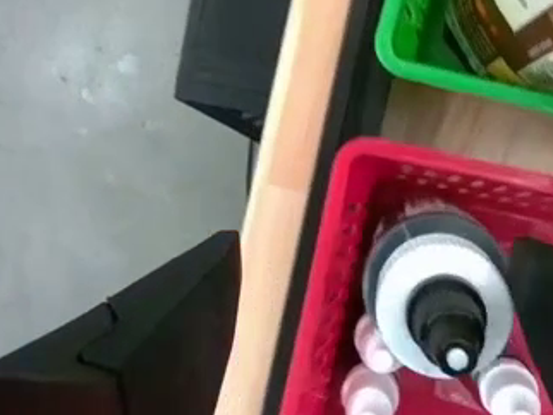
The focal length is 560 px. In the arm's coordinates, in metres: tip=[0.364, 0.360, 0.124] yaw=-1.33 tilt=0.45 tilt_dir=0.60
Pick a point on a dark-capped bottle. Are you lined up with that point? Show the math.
Dark-capped bottle: at (440, 299)
Spot straight below the gripper: (380, 253)
Offset right in the image ≈ 0.012 m
Offset up in the image ≈ -0.008 m
Image right, in the arm's axes = (cos(yaw), sin(yaw)) = (cos(-1.33), sin(-1.33)) = (0.238, -0.971)
Image up, in the arm's axes = (-sin(yaw), cos(yaw)) = (0.971, 0.238)
Move = offset right × image right + offset up × image up = 0.012 × (0.238, -0.971) + (-0.008) × (0.971, 0.238) = (-0.005, -0.014) m
Goal = tip + move = (0.364, 0.360) + (-0.005, -0.014) = (0.359, 0.346) m
Length of the move = √((-0.005)² + (-0.014)²) = 0.015 m
Lined up (within 0.02 m)? 0.015 < 0.02, so yes
